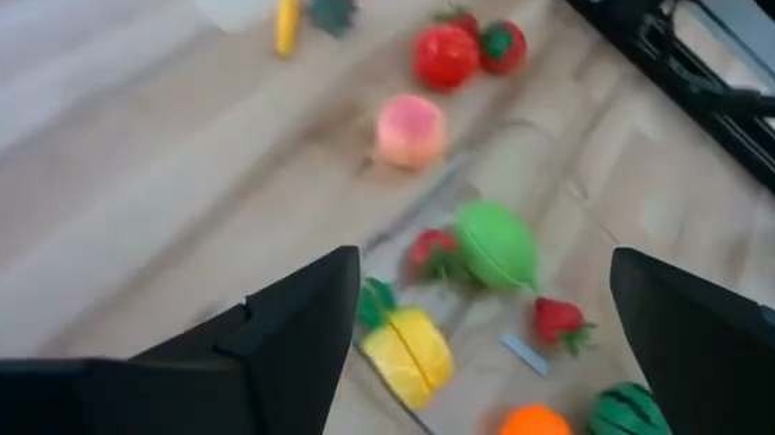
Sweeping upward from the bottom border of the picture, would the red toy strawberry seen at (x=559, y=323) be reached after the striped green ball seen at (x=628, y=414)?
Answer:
yes
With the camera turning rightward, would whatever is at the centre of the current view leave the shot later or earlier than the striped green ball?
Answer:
earlier
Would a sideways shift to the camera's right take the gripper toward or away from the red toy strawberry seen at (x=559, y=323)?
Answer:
toward
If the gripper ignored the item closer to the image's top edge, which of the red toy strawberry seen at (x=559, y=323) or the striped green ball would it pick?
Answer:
the striped green ball
